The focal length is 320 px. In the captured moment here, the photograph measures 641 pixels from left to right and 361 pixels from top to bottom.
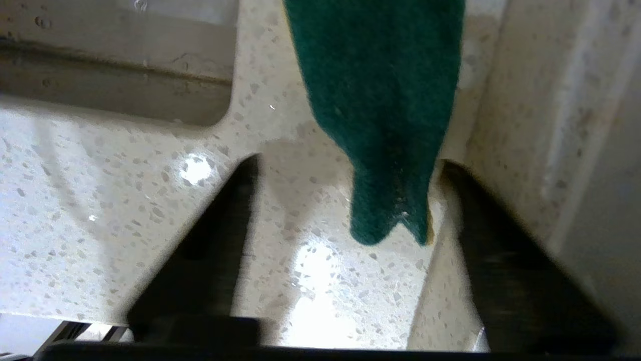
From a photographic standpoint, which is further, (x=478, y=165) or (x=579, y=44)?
(x=478, y=165)

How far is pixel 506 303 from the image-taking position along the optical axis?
7.8 cm

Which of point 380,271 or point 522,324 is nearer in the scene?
point 522,324

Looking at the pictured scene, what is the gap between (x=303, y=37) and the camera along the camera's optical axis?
116mm

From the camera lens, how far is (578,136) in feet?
0.321

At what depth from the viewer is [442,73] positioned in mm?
116

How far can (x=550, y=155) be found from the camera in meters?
0.103

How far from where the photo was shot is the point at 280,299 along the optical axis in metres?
0.160

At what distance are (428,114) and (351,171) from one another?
0.135ft

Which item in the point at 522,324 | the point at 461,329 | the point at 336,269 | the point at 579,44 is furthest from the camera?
the point at 336,269

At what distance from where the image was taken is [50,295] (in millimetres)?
151

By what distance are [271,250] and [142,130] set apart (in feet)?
0.250

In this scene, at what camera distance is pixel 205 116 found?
0.452 feet

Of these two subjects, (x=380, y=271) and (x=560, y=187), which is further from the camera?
(x=380, y=271)

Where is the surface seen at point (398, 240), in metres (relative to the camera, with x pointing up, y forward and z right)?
(-0.029, 0.154, 0.037)

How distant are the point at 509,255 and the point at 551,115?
5.1cm

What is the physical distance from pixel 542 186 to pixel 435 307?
73mm

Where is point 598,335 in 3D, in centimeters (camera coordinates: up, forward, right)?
(-3.1, 6.3, 5.5)

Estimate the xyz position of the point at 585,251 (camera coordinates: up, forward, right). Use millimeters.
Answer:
(-21, 94, 78)

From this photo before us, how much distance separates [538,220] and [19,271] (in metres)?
0.214

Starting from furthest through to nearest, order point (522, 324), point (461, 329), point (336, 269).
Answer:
1. point (336, 269)
2. point (461, 329)
3. point (522, 324)

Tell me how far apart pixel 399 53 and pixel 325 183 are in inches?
2.41

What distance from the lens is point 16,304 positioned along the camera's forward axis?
15.2 cm
